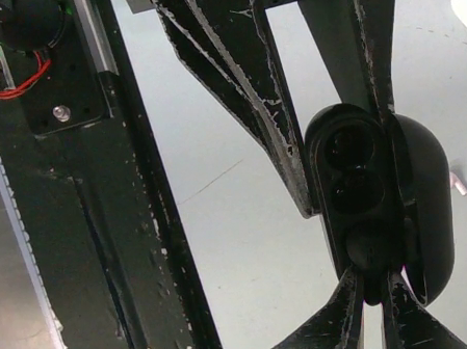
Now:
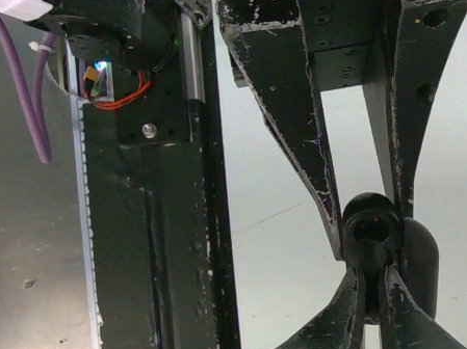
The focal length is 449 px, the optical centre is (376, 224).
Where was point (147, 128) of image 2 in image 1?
[58, 111]
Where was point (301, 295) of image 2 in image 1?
[263, 255]
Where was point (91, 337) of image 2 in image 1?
[53, 344]
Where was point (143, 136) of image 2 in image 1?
[56, 121]
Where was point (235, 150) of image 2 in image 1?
[161, 117]
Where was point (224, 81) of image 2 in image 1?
[132, 45]
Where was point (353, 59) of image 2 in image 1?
moved
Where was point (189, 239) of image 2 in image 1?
[134, 221]
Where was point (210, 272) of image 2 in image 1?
[164, 251]
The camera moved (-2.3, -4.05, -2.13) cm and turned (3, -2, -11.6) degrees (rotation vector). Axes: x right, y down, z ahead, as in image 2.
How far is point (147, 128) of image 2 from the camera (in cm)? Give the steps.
In image 1: (58, 111)
Lens distortion: small
With the camera's turn undone = (58, 111) rotated by (-3, 2, 11.6) degrees = (111, 80)
Disparity in y = 80 - 128 = -48 px
Pixels from centre = 80 - 224 = -144 px
Depth = (focal length · move down - pixels from centre · move ahead) / disparity = (449 · (-4.05) - (-144) · (-2.13)) / (-48) = (-1818.45 - 306.72) / (-48) = -2125.17 / (-48) = 44.3 cm
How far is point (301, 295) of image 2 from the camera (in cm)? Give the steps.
In image 1: (263, 255)
Lens distortion: small
With the camera's turn undone = (263, 255) rotated by (-3, 2, 11.6) degrees = (273, 256)
Disparity in y = 256 - 295 = -39 px
Pixels from centre = 256 - 224 = 32 px
Depth = (focal length · move down - pixels from centre · move ahead) / disparity = (449 · (-4.05) - 32 · (-2.13)) / (-39) = (-1818.45 - (-68.16)) / (-39) = -1750.29 / (-39) = 44.9 cm
